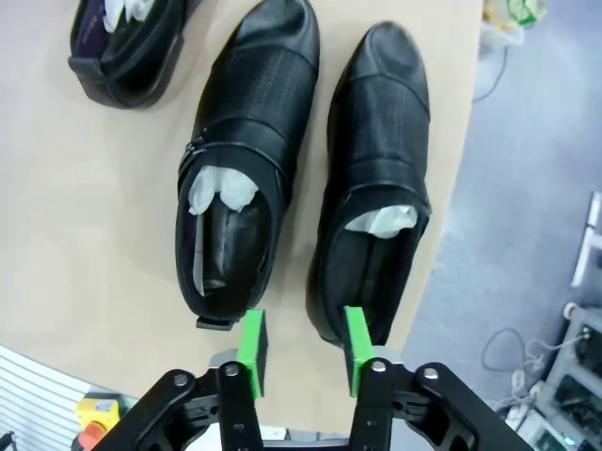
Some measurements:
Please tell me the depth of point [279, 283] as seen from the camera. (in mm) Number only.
312

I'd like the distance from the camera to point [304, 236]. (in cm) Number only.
30.6

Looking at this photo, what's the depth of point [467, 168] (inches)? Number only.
48.6

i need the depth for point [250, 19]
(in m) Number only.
0.238

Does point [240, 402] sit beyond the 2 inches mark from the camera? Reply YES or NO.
YES

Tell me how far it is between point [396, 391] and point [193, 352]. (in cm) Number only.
27.1

